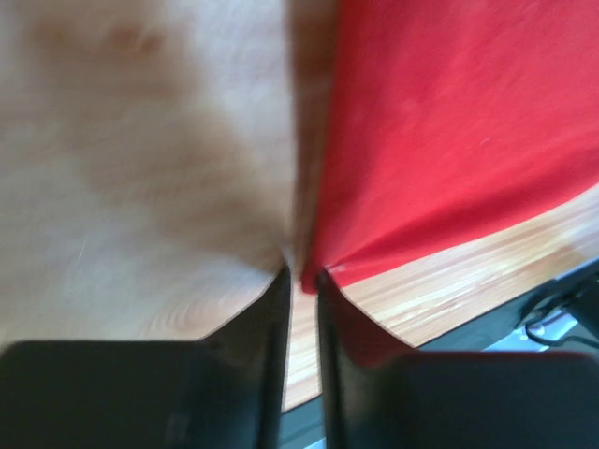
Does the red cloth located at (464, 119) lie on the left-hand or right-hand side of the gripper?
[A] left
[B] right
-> B
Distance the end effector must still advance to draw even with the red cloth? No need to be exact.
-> 0.04 m
